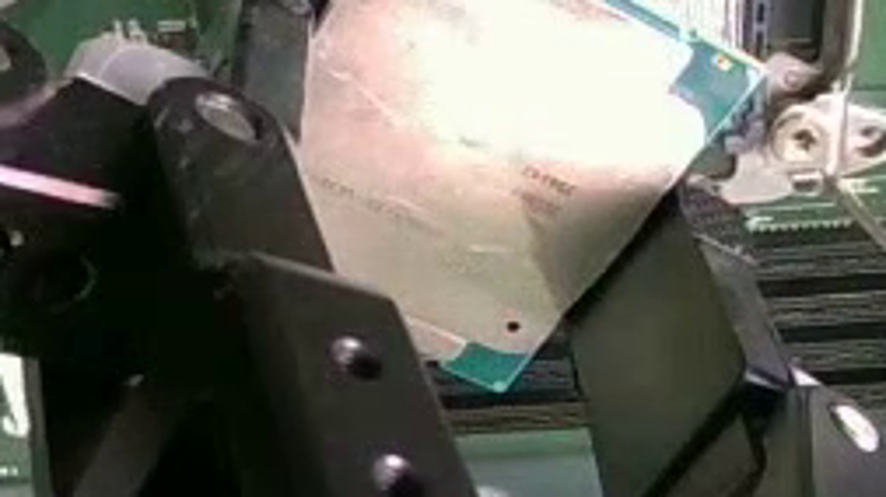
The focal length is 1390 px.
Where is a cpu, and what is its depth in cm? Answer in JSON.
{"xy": [495, 96], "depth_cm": 14.5}
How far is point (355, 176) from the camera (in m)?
0.151
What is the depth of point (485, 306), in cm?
16.2
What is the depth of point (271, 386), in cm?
8.4
